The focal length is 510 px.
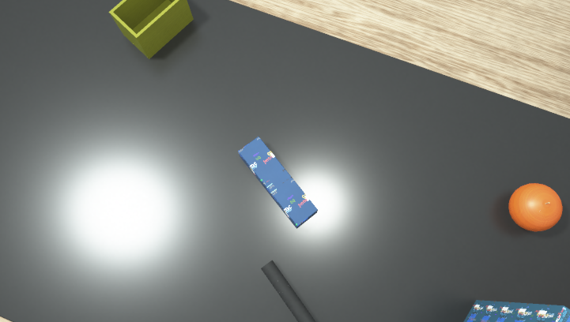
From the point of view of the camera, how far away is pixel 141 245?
35.84 inches

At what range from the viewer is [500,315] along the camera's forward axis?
2.486ft

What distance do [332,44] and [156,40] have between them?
34.3cm

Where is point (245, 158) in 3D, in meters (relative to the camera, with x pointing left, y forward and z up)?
(0.071, 0.909, 0.005)

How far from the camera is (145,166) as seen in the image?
0.95 metres

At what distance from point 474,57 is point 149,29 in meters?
1.42

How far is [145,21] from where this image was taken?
3.331 ft

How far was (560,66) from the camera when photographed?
1.94 metres

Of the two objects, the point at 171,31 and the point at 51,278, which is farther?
the point at 171,31

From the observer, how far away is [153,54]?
99.8cm

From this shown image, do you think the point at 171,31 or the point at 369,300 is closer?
the point at 369,300

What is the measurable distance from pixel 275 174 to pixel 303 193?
61mm

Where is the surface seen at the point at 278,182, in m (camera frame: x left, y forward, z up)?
(0.011, 0.898, -0.038)

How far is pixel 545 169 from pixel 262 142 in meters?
0.52

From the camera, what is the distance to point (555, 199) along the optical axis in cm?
85.6

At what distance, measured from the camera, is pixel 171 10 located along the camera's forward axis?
3.070 feet
